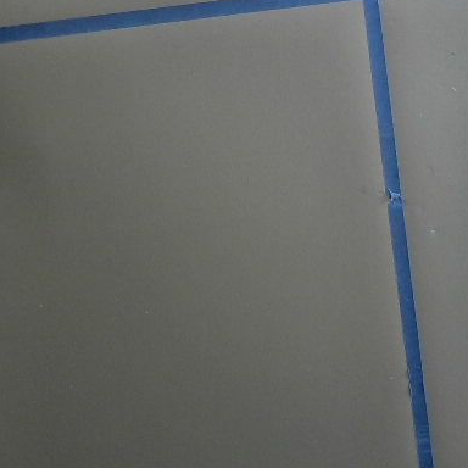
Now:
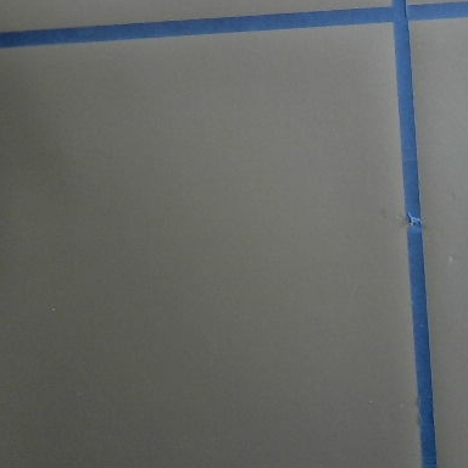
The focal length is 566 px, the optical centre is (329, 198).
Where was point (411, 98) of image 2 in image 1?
[384, 74]
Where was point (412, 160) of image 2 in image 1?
[389, 136]
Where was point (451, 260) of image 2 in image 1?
[433, 232]
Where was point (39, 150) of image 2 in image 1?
[16, 148]
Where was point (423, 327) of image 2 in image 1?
[409, 300]
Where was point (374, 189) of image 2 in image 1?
[353, 167]
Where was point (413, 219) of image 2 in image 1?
[393, 195]
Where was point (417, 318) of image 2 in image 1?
[403, 292]
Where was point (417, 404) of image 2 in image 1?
[407, 375]
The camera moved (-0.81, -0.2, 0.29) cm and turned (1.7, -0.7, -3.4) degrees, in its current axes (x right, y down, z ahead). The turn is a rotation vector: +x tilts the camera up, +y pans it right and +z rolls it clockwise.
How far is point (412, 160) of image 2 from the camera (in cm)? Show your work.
Same point in image 1: (389, 136)
Lens distortion: small
Without the rotation = (389, 136) rotated by (-1.7, 0.7, 3.4) degrees = (399, 157)
Shift in x = 399 - 412 = -13 px
Pixels from centre = 399 - 329 = 70 px
Depth = (focal length × move right - pixels from centre × move ahead) / shift = (566 × (-0.81) - 70 × 0.29) / (-13) = (-458.46 - 20.3) / (-13) = -478.76 / (-13) = 36.8 cm
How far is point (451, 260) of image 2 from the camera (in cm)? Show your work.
Same point in image 1: (433, 232)
Lens distortion: small
Without the rotation = (433, 232) rotated by (-1.7, 0.7, 3.4) degrees = (438, 255)
Shift in x = 438 - 451 = -13 px
Pixels from centre = 438 - 329 = 109 px
Depth = (focal length × move right - pixels from centre × move ahead) / shift = (566 × (-0.81) - 109 × 0.29) / (-13) = (-458.46 - 31.61) / (-13) = -490.07 / (-13) = 37.7 cm
